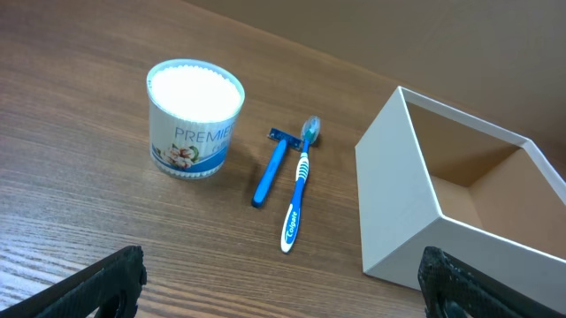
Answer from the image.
* **required jaw opening for the jar @ (195, 119):** 0.070 metres
* **true length of the jar @ (195, 119):** 0.109 metres
* **farther one between the toothbrush @ (296, 199) and the jar @ (195, 119):** The toothbrush
